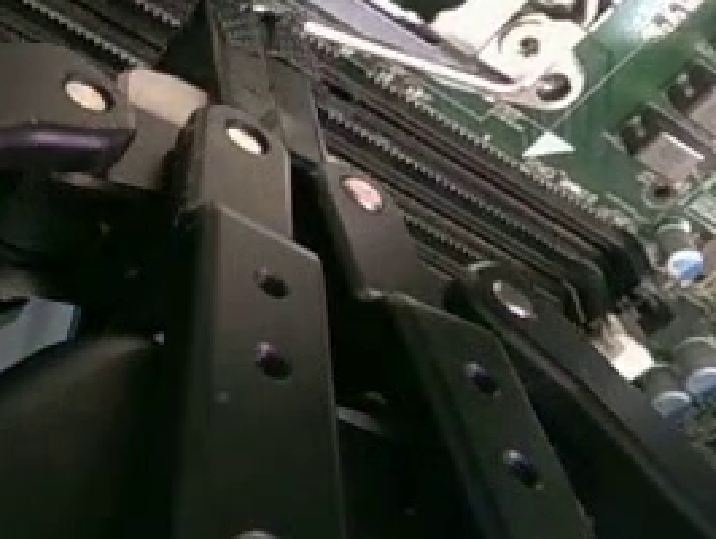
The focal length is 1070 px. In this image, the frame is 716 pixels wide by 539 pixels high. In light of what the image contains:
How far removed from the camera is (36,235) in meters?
0.104

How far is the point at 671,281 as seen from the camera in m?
0.216

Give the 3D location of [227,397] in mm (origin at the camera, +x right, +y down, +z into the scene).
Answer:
(-9, 9, 77)

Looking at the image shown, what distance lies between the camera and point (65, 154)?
10.0cm

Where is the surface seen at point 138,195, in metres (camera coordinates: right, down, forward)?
(-0.023, -0.007, 0.109)

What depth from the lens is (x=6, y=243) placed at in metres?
0.103

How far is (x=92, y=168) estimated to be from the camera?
105 millimetres

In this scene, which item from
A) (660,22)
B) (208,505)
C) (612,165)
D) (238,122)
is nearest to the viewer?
(208,505)

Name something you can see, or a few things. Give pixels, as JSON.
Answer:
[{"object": "thin wire locking lever", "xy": [399, 55]}]

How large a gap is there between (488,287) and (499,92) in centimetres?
6.3

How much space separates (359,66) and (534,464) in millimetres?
99

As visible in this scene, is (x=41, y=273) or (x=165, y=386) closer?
(x=165, y=386)

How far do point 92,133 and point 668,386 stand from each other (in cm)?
15.4

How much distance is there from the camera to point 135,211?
0.110m

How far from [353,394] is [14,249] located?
1.41 inches

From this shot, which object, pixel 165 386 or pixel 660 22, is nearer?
pixel 165 386

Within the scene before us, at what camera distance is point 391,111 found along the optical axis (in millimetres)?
178

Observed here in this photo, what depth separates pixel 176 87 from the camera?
0.128m
